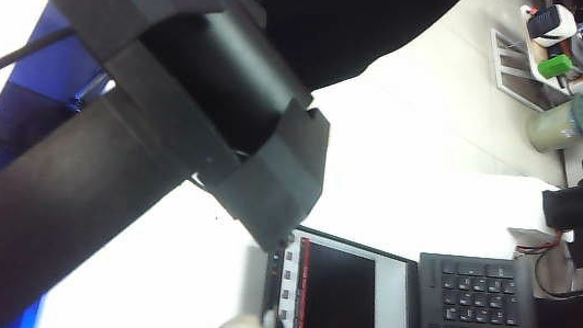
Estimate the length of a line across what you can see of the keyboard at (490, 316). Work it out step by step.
True size ≈ 11.5 cm
Opposite edges: (420, 318), (534, 316)
Apparent size = √((534 - 420)² + (318 - 316)²) = 114 px
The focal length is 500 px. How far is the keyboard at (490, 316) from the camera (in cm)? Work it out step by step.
Distance from the camera = focal length × true size / apparent size = 500 × 11.5 / 114 = 50.4 cm
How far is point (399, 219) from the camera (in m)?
0.56
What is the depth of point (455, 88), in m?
1.31
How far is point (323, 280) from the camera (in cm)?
46.0
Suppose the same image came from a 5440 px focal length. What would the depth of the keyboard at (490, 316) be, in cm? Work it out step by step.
Distance from the camera = focal length × true size / apparent size = 5440 × 11.5 / 114 = 548.8 cm
